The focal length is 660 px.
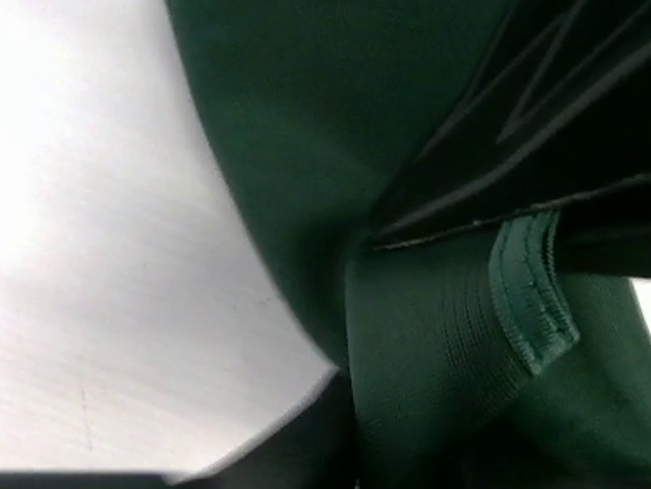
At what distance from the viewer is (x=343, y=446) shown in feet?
0.325

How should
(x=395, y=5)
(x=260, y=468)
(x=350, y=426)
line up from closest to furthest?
(x=260, y=468), (x=350, y=426), (x=395, y=5)

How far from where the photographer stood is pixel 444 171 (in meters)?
0.098

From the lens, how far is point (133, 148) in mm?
150

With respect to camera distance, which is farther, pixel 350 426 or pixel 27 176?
pixel 27 176

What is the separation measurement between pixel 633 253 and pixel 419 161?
3.9cm

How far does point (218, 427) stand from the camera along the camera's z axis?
164mm

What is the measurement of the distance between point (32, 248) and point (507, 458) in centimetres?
11.8

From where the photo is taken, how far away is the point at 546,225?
8.5 centimetres

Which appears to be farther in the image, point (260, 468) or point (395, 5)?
point (395, 5)

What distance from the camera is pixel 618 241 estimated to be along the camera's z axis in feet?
0.263

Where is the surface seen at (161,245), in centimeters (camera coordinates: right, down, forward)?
(-3.7, 0.0, 15.5)

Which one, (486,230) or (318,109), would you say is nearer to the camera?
(486,230)

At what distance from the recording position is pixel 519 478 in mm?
76

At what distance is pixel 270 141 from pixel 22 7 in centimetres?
5.6

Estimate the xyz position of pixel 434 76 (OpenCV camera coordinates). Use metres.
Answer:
(0.024, -0.036, 0.143)

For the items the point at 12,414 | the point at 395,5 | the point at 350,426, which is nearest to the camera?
the point at 350,426

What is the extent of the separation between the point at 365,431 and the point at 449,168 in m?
0.046

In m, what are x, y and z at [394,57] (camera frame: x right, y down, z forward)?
(0.015, -0.040, 0.144)

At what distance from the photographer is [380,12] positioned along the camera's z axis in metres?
0.142

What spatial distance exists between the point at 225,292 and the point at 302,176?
33mm

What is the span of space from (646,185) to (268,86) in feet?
0.303

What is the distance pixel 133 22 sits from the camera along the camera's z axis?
5.68 inches
